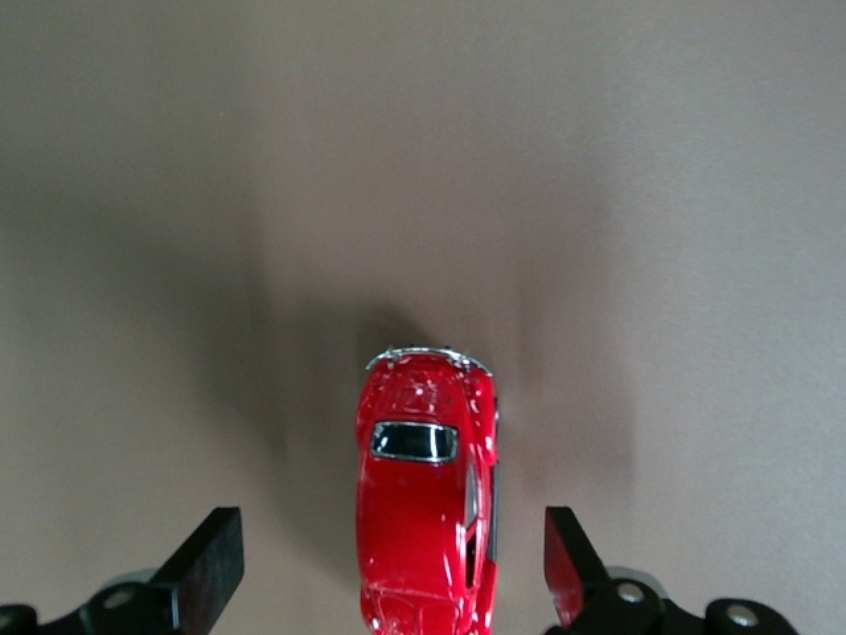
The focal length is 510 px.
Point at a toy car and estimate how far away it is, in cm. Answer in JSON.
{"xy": [427, 417], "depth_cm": 14.0}
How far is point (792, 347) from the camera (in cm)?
14.7
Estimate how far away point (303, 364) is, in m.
0.184
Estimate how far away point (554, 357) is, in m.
0.163
